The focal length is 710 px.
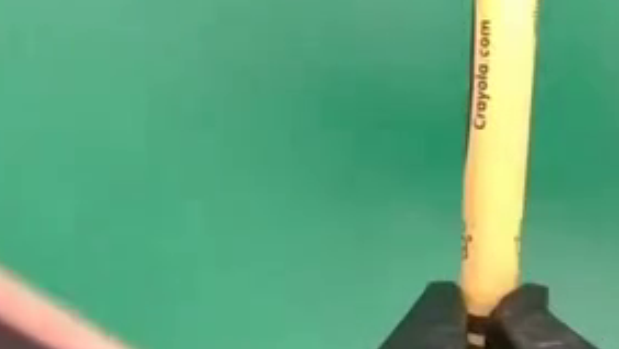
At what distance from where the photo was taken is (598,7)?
0.416 feet

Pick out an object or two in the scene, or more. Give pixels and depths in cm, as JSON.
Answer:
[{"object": "yellow crayon", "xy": [501, 55], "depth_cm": 8.7}]

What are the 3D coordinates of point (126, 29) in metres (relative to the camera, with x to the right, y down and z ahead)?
(-0.036, -0.029, 0.152)

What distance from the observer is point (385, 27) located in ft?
0.452

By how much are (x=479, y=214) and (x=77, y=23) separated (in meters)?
0.099

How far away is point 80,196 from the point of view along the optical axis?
0.166m

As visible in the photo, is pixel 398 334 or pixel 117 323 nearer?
pixel 398 334

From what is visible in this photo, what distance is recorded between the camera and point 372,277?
0.153m

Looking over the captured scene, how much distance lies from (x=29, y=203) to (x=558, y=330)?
126mm

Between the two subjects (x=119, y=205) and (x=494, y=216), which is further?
(x=119, y=205)

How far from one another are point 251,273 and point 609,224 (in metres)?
0.077

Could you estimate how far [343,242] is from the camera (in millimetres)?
153

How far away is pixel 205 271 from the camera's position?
163mm

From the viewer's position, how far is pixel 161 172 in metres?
0.159

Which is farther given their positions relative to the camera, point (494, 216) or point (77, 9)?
point (77, 9)

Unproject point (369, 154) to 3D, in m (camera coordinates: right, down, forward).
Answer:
(0.013, -0.004, 0.145)

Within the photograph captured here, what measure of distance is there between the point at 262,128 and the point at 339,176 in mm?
18

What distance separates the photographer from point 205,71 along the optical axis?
0.492 ft
